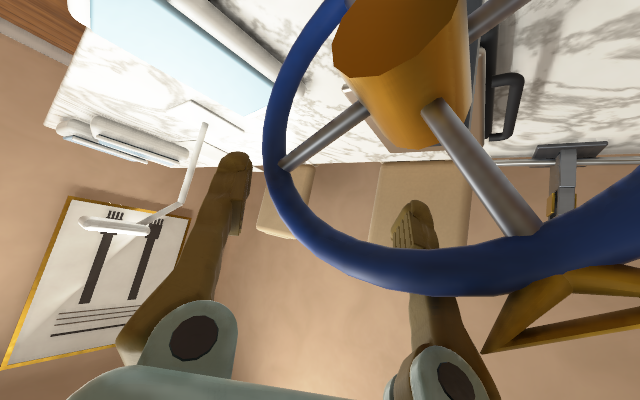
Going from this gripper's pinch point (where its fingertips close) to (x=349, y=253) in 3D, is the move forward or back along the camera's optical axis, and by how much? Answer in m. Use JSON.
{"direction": "back", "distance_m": 0.044}

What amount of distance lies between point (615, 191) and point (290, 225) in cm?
10.8

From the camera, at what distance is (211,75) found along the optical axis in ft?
1.36

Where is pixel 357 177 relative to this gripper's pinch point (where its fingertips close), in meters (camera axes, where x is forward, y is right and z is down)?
(2.029, 0.358, -0.216)

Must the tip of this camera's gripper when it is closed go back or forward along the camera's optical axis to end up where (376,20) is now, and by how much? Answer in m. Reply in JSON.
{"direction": "back", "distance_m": 0.051}

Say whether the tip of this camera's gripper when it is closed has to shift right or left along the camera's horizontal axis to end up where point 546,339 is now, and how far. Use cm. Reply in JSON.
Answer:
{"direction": "right", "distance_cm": 5.3}

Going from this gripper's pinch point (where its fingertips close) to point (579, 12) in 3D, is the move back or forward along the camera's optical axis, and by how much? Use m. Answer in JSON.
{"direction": "forward", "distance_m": 0.107}

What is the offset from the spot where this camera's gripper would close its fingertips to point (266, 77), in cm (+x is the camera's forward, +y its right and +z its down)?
(26.6, -10.0, -21.8)

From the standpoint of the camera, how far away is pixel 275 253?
8.296 feet

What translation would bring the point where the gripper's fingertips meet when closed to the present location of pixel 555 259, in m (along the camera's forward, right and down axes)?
(-0.078, 0.057, 0.017)

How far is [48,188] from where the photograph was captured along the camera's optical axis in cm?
182.1

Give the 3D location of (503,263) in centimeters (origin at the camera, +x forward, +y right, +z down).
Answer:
(6.3, 5.2, 1.8)

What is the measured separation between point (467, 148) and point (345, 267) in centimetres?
6.3

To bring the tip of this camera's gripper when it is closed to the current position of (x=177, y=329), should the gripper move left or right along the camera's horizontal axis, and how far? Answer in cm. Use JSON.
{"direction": "left", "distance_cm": 3.5}

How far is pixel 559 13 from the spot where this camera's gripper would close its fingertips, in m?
0.35

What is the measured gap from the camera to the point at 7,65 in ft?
5.34

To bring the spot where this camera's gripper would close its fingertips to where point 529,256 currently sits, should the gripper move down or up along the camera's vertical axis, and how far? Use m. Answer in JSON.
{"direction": "down", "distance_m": 0.017}

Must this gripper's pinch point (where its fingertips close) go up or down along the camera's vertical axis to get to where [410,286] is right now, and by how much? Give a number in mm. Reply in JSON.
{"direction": "down", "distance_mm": 31}

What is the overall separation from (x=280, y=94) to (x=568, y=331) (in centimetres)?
16.6

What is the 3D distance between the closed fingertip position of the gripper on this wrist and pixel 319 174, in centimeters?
233.0
